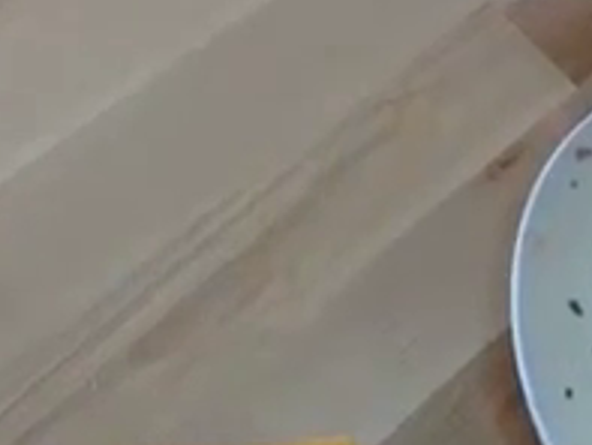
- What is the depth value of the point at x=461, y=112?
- About 35.2 cm.
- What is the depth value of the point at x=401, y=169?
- About 33.7 cm.
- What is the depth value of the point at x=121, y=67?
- About 32.2 cm.
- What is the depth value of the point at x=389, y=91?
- About 34.7 cm.
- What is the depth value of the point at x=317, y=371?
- About 29.9 cm.
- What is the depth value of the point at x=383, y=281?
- About 31.8 cm.
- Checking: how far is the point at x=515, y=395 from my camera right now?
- About 31.6 cm.
